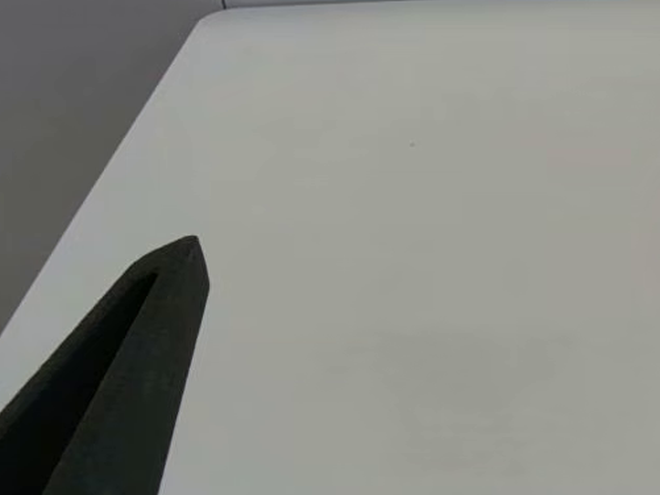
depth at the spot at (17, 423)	9.0 cm.
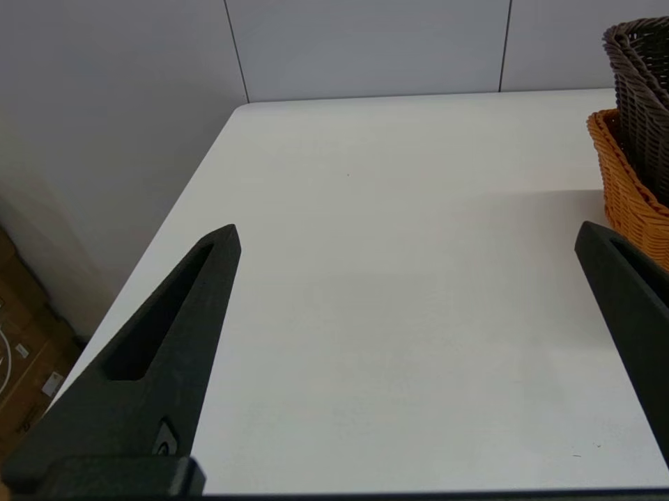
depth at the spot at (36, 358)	102.8 cm.
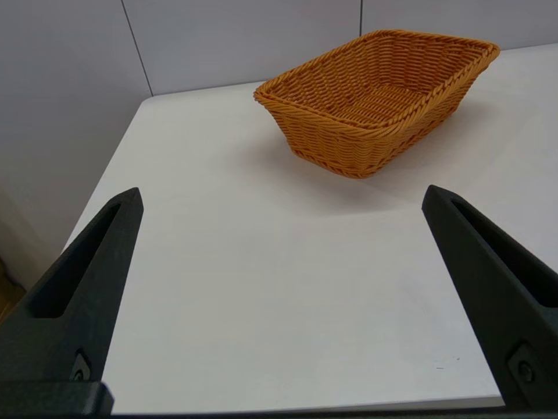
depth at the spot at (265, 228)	40.3 cm.
